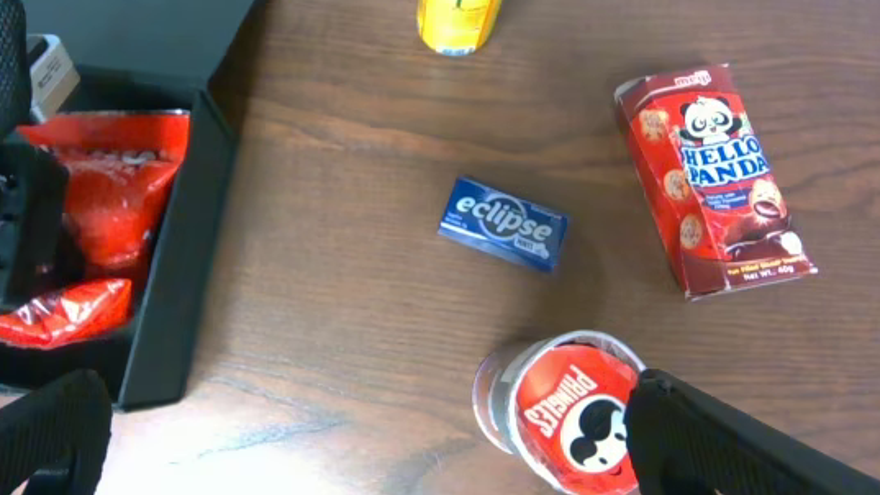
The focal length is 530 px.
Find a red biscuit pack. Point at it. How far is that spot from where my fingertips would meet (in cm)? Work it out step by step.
Where the fingertips would meet: at (364, 412), depth ≈ 9.5 cm
Red biscuit pack: at (703, 168), depth ≈ 32.5 cm
Forward = object depth − fingertip depth = 32.5 − 9.5 = 23.0 cm
Right of the fingertips ≈ 20.9 cm
Down from the fingertips ≈ -6.5 cm
Distance = √(forward² + right² + down²) = √(23.0² + 20.9² + (-6.5)²) = 31.7 cm
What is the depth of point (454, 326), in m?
0.346
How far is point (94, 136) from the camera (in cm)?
31.0
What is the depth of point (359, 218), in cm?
36.7
